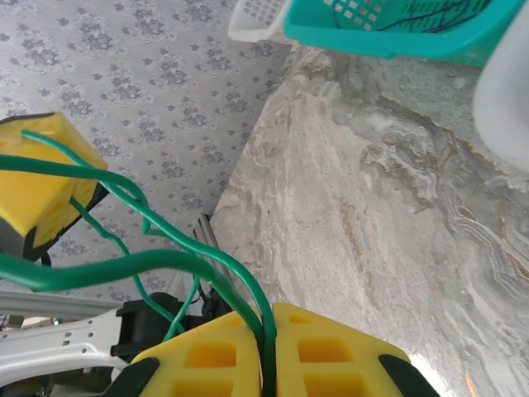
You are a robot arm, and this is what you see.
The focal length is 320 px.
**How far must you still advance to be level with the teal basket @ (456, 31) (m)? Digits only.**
0.114

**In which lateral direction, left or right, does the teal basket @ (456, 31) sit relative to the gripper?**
right

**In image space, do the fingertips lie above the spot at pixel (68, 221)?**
no

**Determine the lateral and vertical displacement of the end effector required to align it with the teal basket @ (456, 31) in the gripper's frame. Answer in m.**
right: 0.097 / up: 0.080

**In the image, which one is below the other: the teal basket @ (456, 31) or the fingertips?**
the fingertips

